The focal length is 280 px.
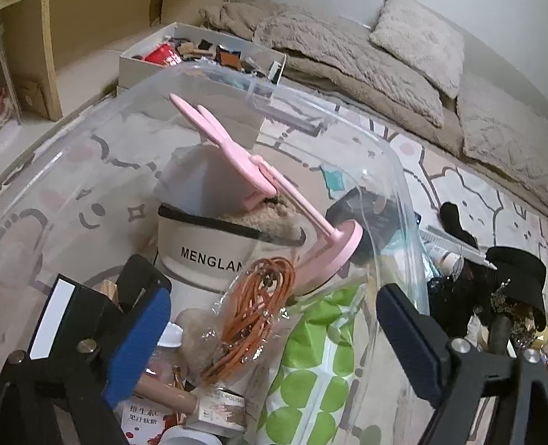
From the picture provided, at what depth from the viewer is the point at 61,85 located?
448 millimetres

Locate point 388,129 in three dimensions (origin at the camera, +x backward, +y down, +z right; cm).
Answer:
(-73.3, -26.2, 32.8)

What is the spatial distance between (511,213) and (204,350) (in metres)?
0.966

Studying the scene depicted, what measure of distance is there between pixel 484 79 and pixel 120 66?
132.9 cm

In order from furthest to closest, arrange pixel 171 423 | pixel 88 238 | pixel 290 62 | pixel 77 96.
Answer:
pixel 290 62 → pixel 77 96 → pixel 88 238 → pixel 171 423

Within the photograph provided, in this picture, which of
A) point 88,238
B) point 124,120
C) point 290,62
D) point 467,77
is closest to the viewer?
point 124,120

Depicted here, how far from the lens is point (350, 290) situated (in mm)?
187

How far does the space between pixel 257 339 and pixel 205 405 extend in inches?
2.45

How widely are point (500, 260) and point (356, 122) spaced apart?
0.508 metres

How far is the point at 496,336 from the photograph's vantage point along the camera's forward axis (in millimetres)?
350

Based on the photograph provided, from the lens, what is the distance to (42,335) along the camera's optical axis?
140 millimetres

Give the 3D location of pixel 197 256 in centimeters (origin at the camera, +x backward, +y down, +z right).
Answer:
(-26.1, 3.3, -7.3)

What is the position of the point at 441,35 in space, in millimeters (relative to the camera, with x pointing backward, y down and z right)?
(-737, -682, 626)

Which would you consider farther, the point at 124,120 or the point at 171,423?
the point at 124,120

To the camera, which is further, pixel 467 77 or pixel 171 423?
pixel 467 77

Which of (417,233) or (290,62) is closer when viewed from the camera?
(417,233)

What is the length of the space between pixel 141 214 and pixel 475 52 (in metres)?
1.374

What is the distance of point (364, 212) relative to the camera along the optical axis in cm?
28.6

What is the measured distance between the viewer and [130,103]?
0.192m

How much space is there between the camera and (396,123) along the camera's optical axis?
0.788 meters

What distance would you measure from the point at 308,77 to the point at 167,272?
72.0cm

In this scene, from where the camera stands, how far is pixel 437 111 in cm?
77.4

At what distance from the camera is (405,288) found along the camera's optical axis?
179mm
